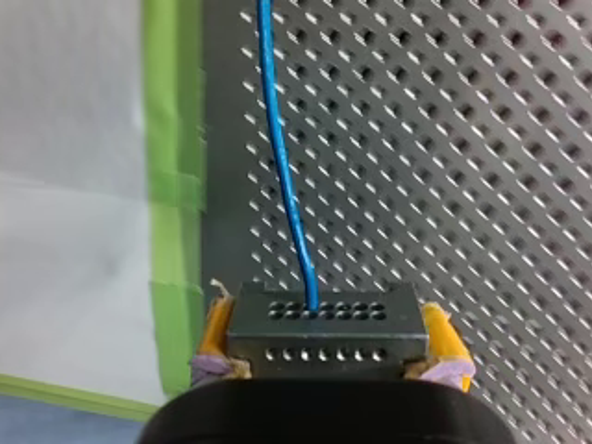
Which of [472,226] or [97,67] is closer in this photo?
[472,226]

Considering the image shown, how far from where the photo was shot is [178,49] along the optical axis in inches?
13.93

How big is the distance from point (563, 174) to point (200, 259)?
24.9cm

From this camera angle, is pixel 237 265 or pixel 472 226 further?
pixel 237 265

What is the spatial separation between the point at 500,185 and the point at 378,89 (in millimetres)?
92

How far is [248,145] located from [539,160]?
0.178 meters

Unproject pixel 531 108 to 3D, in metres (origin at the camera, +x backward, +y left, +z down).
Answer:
(-0.306, -0.131, -0.063)

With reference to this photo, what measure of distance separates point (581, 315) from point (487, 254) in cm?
7.1

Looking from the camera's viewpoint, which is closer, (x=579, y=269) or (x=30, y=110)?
(x=579, y=269)

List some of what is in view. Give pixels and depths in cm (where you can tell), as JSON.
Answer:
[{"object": "blue cable", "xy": [285, 156]}, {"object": "connector", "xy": [328, 332], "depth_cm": 11.2}, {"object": "green tape", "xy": [176, 139], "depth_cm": 37.9}]

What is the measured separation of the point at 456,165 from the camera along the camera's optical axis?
0.330 metres

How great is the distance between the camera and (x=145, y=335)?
459 mm

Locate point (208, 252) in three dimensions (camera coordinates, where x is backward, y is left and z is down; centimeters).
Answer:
(-40.7, 6.4, 2.2)

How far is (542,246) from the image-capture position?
0.333 metres

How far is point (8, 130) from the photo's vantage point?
43.6 cm

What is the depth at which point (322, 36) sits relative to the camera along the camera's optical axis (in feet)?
1.066

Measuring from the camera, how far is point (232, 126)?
363 mm

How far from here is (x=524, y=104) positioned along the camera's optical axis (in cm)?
30.6
